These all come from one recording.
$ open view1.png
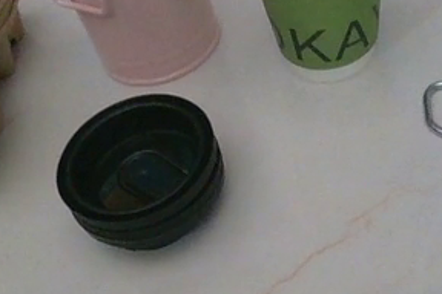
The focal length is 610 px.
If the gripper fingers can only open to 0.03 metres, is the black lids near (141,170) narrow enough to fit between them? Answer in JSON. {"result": false}
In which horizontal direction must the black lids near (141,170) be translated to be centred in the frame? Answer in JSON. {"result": "right"}
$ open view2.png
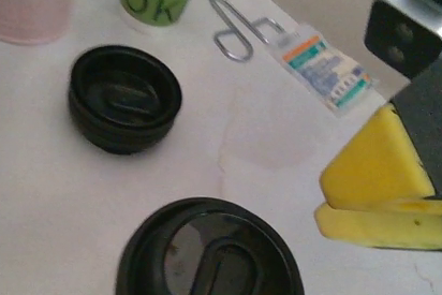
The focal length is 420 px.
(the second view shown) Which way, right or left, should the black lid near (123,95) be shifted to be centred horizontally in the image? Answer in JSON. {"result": "right"}
